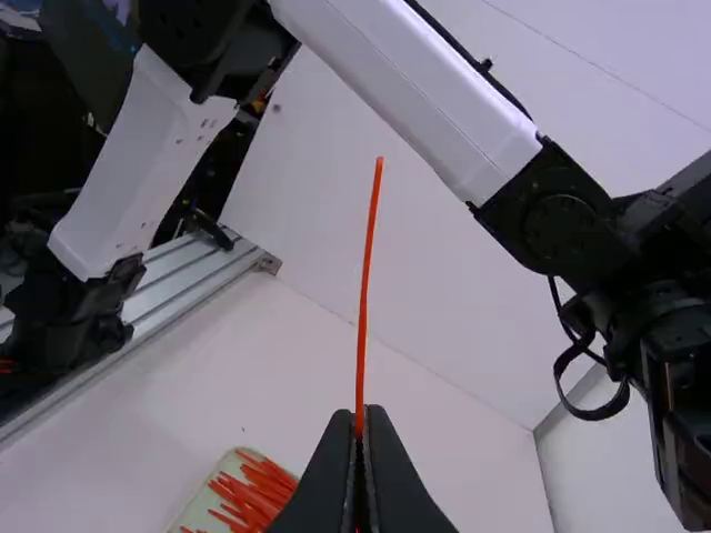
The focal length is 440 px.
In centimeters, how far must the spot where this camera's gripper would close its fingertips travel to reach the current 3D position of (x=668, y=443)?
15.9

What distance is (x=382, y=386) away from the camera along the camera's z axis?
765mm

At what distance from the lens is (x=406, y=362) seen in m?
0.870

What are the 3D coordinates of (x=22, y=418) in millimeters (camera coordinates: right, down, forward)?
(-318, 139, 410)

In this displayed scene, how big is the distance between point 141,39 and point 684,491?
37.0cm

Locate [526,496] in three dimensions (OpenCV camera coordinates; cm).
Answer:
(27.8, 37.0, 70.9)

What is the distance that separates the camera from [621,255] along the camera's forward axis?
8.75 inches

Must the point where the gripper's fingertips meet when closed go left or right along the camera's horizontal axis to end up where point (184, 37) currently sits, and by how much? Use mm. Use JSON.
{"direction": "left", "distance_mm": 103}

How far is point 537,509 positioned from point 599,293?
60.9 cm

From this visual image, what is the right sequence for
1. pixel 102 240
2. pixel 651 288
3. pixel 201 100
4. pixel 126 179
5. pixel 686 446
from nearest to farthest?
pixel 686 446 → pixel 651 288 → pixel 201 100 → pixel 126 179 → pixel 102 240

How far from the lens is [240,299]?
0.773 metres

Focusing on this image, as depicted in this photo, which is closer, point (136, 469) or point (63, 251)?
point (63, 251)

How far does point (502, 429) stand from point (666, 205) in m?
0.712

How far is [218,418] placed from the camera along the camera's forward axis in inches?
21.42

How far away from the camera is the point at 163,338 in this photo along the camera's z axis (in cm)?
60.8

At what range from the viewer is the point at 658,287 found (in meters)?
0.225

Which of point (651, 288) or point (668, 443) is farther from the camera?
point (651, 288)

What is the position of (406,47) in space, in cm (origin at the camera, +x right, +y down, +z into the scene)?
(2.7, -12.4, 23.9)

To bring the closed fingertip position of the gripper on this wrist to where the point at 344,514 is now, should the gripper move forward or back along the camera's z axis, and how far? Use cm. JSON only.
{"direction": "back", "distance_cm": 3.8}

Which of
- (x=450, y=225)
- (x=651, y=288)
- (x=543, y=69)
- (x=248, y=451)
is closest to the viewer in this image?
(x=651, y=288)

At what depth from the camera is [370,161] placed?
0.775 meters

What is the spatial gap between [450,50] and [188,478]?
47.2 cm

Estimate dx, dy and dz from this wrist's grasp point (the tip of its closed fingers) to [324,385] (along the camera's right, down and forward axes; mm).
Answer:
(-52, 147, 600)

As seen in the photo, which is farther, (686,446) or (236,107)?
(236,107)

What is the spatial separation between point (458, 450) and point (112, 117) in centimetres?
67.4

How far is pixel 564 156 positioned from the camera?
22.7 cm

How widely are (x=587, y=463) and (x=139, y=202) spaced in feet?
2.552
